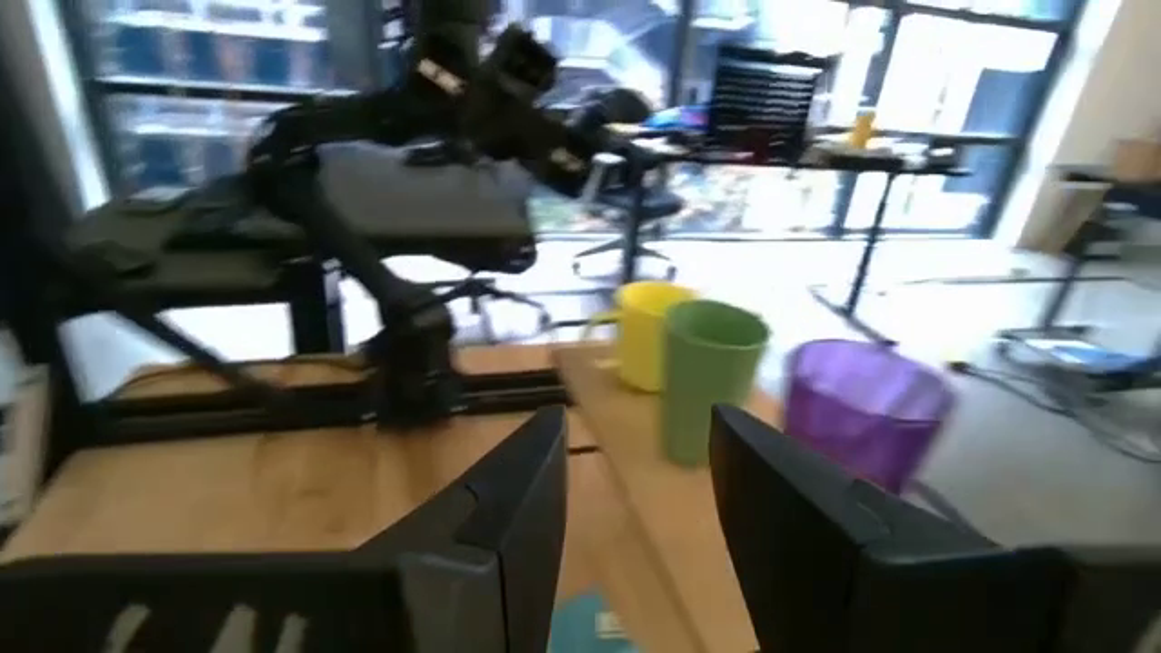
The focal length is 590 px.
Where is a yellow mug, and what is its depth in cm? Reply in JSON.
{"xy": [646, 298], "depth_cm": 61.5}
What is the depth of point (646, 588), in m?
0.561
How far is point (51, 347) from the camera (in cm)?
60.2
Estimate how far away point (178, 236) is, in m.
1.028
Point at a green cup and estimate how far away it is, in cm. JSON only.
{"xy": [695, 380], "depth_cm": 45.0}
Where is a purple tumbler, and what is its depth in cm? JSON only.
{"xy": [904, 399], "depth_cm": 34.8}
